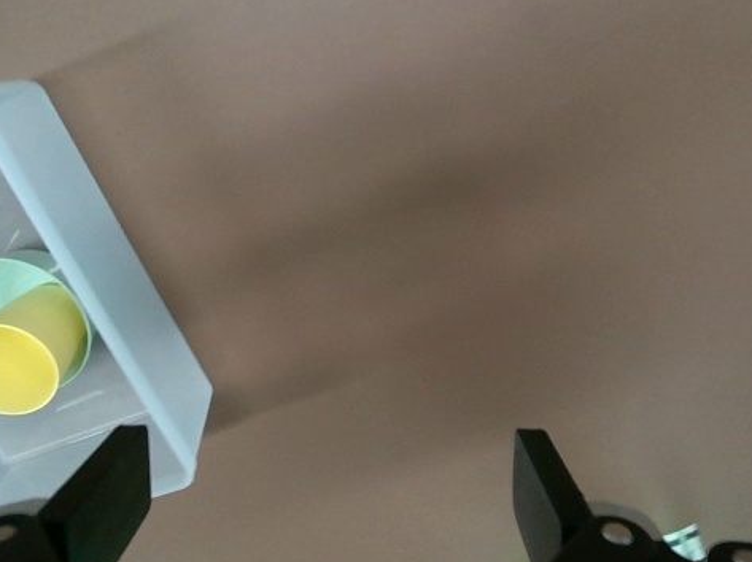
Input: Sideways distance, fingertips to the yellow cup? Report lengths in metres.
Output: 0.253 m to the left
Input: How deep is the yellow cup relative to the fingertips, in the gripper's pointing direction? Report lengths in metres.
Output: 0.272 m
